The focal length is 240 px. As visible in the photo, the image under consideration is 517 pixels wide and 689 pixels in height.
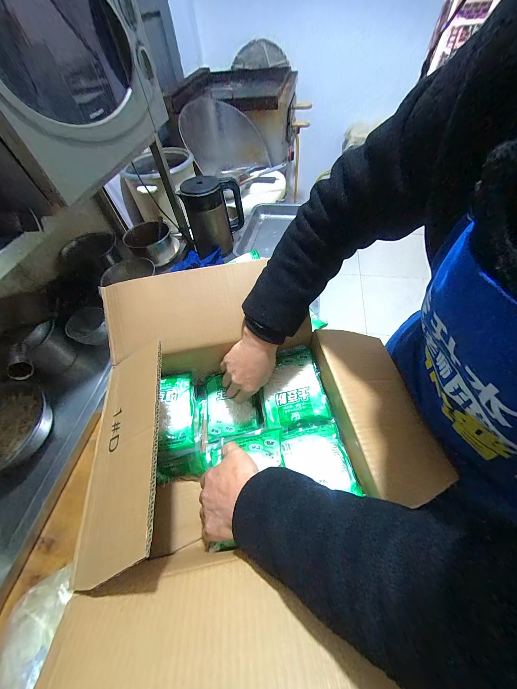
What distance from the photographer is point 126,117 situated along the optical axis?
50.9 cm

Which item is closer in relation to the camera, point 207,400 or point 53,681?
point 53,681

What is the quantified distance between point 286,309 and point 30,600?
0.57 metres

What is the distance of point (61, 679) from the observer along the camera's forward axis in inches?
8.80

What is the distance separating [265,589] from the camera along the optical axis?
0.809ft

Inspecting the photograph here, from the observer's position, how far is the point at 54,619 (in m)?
0.33

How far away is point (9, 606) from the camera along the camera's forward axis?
0.41 meters

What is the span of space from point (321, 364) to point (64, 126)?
1.927 feet

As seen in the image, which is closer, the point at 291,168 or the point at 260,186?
the point at 260,186

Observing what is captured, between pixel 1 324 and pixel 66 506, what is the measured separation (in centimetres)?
46.7

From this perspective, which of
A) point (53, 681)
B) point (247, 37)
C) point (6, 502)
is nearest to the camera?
point (53, 681)

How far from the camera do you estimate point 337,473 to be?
1.198 feet

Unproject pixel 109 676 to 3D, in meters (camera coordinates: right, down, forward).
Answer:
(-0.138, 0.307, 0.218)

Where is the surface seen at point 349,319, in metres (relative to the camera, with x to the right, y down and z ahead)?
(0.627, -0.173, 1.629)

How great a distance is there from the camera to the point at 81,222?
2.494 feet

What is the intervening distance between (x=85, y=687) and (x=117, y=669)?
1.15 inches

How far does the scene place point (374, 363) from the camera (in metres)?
0.44

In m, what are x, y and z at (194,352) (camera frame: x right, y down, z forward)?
(-0.125, 0.015, 0.464)

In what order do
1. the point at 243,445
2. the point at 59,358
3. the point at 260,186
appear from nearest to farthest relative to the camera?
the point at 243,445 < the point at 59,358 < the point at 260,186

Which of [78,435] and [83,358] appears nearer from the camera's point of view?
[78,435]

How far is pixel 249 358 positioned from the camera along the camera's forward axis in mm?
406

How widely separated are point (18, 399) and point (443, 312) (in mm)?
821

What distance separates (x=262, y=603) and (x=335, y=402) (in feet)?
0.93
